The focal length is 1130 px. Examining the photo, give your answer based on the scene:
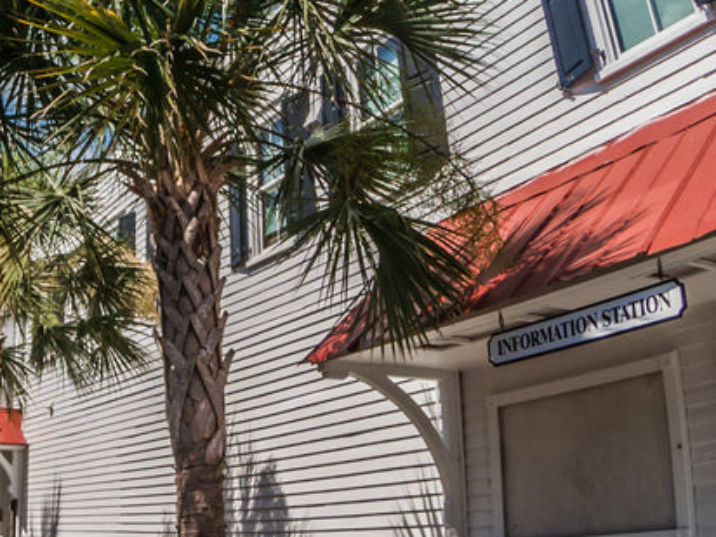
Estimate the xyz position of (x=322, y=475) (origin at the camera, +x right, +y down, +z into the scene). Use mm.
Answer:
(-405, 2158, 12186)

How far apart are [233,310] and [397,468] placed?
3996 millimetres

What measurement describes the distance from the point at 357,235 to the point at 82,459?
1342 centimetres

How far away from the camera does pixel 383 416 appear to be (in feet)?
36.6

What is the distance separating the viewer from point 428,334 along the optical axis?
871cm

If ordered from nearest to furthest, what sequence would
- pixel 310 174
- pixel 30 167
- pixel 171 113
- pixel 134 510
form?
1. pixel 171 113
2. pixel 310 174
3. pixel 30 167
4. pixel 134 510

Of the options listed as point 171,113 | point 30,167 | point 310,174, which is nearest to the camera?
point 171,113

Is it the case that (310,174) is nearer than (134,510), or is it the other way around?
(310,174)

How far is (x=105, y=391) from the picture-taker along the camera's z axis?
60.6ft

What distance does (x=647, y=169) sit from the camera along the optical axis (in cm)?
769

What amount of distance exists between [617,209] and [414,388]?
359 cm

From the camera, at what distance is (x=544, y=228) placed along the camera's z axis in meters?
8.06

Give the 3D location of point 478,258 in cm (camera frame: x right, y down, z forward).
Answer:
(83, -9, 810)

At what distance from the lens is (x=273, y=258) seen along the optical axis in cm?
1177

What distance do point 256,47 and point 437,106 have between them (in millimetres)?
3477

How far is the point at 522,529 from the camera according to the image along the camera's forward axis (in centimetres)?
929

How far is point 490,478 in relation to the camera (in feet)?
31.3

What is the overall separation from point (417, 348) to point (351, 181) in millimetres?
1869

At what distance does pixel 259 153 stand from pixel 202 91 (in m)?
1.63

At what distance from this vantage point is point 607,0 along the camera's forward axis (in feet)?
30.1

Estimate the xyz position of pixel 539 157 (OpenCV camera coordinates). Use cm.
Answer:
(149, -94, 962)

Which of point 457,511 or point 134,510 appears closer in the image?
point 457,511
